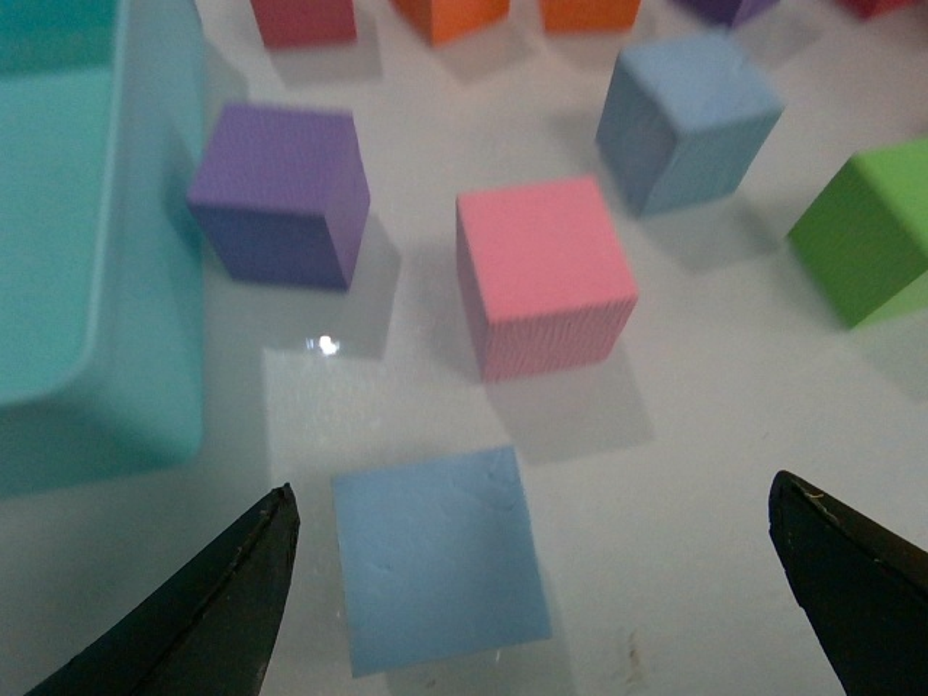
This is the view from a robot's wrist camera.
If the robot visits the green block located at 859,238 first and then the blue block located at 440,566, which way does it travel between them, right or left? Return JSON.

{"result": "left"}

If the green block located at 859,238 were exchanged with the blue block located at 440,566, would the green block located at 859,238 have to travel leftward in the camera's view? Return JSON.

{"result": "yes"}

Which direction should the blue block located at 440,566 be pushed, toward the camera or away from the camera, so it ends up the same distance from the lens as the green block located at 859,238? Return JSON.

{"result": "away from the camera"}

